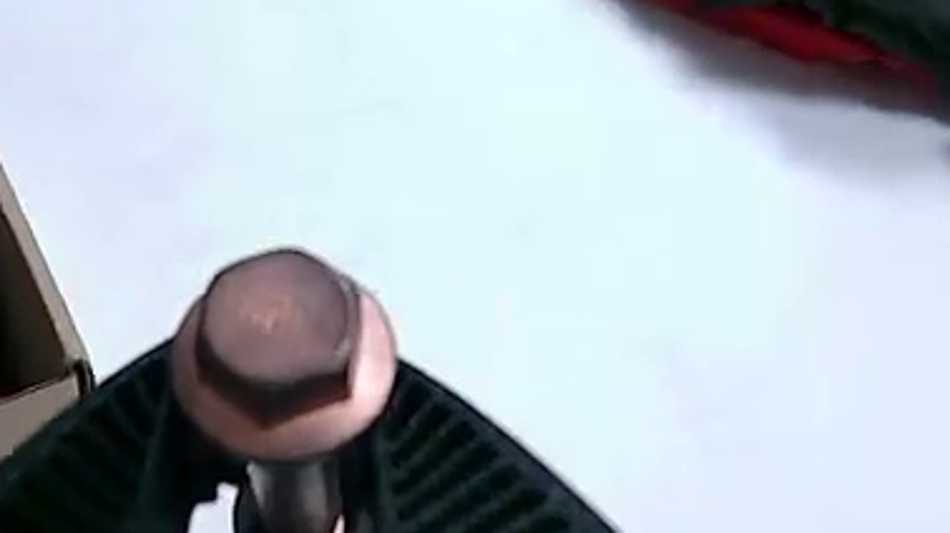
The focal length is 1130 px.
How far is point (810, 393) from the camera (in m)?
0.336
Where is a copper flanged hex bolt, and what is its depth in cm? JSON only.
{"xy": [287, 348], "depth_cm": 11.3}
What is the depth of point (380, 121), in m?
0.409
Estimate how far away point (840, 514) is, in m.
0.307
